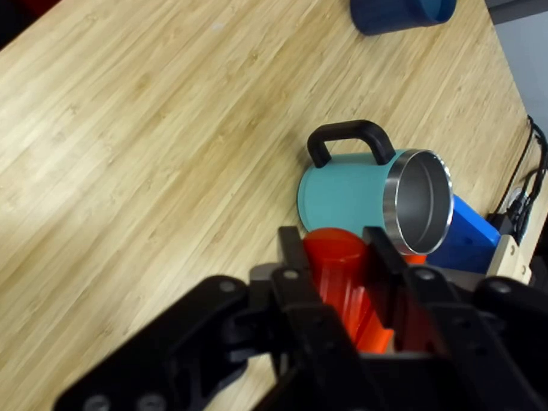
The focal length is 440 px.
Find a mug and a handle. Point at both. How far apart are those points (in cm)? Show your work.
Mug: pixel (381, 187), depth ≈ 37.2 cm
Handle: pixel (360, 129), depth ≈ 36.9 cm
Gap across the image ≈ 5.2 cm
Depth gap = 37.2 - 36.9 = 0.3 cm
Distance = sqrt(gap across the image^2 + depth gap^2) = sqrt(5.2^2 + 0.3^2) = 5.2 cm
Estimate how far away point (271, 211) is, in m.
0.421
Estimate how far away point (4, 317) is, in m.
0.288
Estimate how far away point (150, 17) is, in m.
0.341
